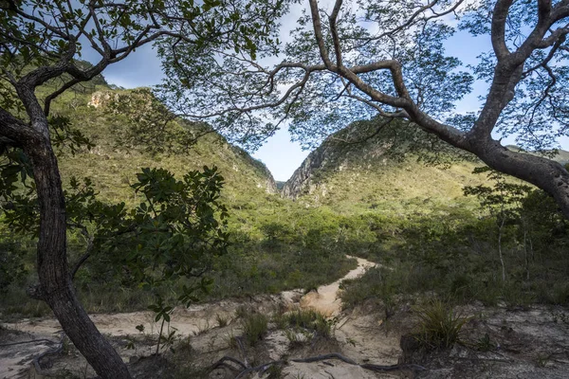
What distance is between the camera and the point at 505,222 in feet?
28.3

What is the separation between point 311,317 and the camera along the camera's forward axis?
17.8 feet

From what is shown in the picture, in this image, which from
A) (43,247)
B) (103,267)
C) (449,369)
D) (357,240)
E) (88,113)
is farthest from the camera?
(88,113)

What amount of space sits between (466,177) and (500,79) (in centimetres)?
6313

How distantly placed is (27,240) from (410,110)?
2082 cm

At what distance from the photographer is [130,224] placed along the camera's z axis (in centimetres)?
244

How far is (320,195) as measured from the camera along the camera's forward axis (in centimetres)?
5766

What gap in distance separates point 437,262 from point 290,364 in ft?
20.1

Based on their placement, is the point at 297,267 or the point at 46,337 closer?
the point at 46,337

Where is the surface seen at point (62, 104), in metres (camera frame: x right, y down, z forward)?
(-29.69, -11.33, 37.28)

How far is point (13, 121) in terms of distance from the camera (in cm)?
185

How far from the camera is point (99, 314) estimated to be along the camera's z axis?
6855mm

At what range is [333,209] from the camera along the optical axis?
47.0 meters

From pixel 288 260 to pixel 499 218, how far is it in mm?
10642

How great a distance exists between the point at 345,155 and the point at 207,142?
4532cm

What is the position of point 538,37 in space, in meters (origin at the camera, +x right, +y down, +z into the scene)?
(3.78, -2.27, 4.16)

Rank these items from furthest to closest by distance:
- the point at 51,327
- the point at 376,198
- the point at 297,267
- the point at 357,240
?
1. the point at 376,198
2. the point at 357,240
3. the point at 297,267
4. the point at 51,327

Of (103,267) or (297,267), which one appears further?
(297,267)

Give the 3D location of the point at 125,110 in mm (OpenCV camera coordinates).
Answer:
(-2771, -1381, 4871)

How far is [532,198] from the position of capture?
8938mm

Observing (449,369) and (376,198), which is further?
(376,198)

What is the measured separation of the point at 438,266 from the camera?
6.94 m

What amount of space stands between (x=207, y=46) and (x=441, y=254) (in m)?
9.05
